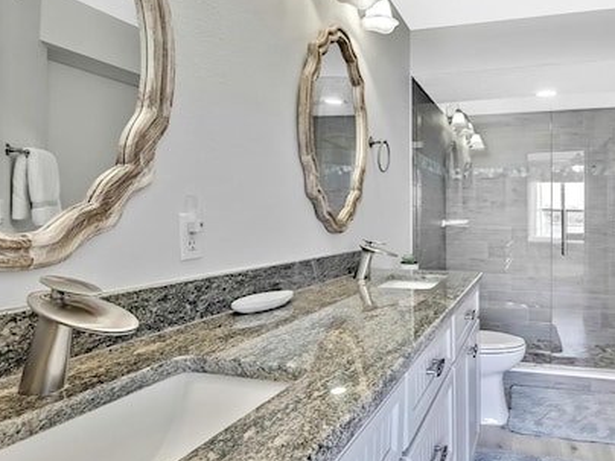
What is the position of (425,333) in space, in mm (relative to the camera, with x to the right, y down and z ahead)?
(272, 236, 1110)

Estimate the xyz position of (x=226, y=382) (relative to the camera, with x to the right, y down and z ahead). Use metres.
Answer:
(-0.15, 0.28, 0.95)

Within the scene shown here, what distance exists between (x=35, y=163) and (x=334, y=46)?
1.51m

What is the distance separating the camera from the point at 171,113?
1.20 metres

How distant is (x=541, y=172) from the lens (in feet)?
12.9

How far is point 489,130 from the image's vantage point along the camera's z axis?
405cm

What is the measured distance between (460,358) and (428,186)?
7.10ft

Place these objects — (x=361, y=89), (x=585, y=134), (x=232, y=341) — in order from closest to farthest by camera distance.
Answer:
(x=232, y=341), (x=361, y=89), (x=585, y=134)

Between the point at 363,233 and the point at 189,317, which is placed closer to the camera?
the point at 189,317

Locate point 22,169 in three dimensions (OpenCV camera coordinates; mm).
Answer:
(-470, -103, 876)

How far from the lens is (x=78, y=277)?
0.99 metres

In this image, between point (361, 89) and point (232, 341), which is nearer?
point (232, 341)

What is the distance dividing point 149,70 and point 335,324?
2.40 ft

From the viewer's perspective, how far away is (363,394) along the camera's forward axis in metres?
0.75

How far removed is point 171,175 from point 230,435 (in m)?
0.73

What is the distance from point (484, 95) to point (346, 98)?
179 centimetres

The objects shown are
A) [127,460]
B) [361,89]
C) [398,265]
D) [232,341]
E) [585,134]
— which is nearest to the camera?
[127,460]

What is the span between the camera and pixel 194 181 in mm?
1293

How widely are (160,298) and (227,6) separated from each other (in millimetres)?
841

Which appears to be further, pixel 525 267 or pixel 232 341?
pixel 525 267

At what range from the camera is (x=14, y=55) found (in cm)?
85

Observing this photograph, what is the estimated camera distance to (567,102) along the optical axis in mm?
3622

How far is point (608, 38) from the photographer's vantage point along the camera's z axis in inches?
109
